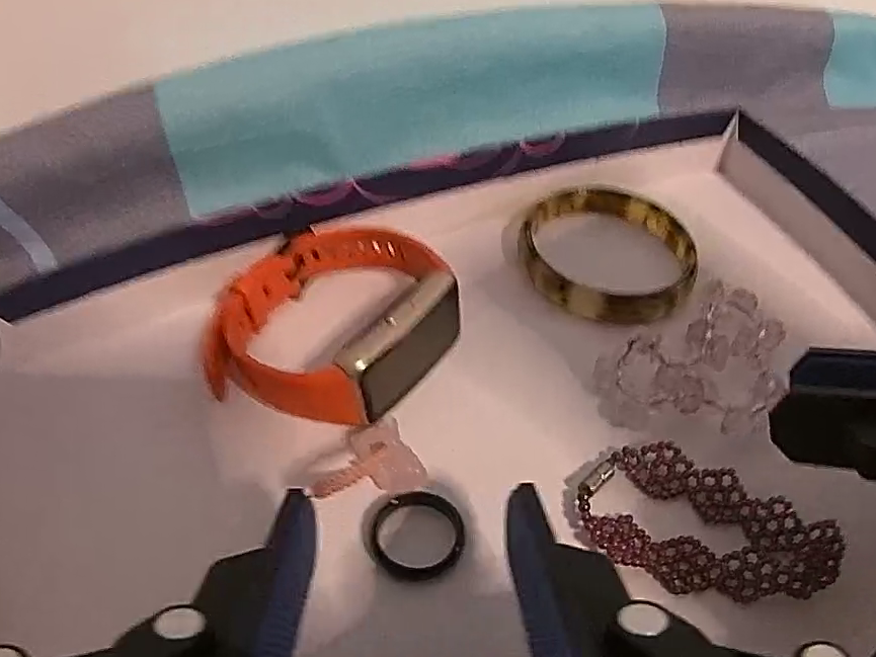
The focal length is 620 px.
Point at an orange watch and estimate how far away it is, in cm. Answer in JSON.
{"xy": [395, 352], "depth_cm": 15.4}
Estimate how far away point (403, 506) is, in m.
0.146
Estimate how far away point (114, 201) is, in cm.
23.6
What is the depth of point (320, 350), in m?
0.180
